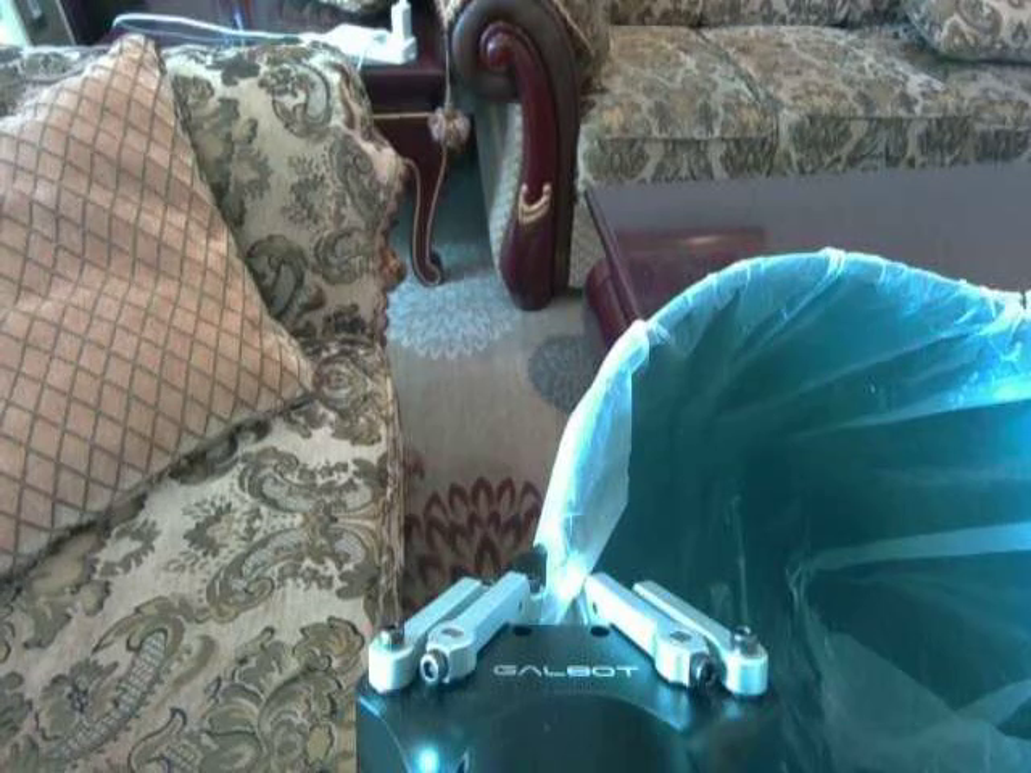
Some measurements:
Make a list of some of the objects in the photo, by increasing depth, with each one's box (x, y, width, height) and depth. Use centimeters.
floral cushion: [0, 338, 403, 433]; 50.5 cm
floral fabric sofa: [0, 45, 403, 726]; 50.7 cm
floral cushion: [164, 45, 239, 293]; 71.6 cm
dark wooden coffee table: [585, 188, 180, 160]; 78.5 cm
white power strip: [113, 0, 304, 68]; 120.4 cm
floral fabric sofa: [446, 0, 585, 308]; 124.3 cm
wooden side table: [64, 0, 384, 285]; 124.4 cm
floral cushion: [578, 26, 198, 162]; 128.7 cm
floral cushion: [706, 27, 265, 147]; 132.0 cm
patterned carpet: [388, 163, 210, 447]; 132.1 cm
floral cushion: [863, 24, 168, 139]; 140.2 cm

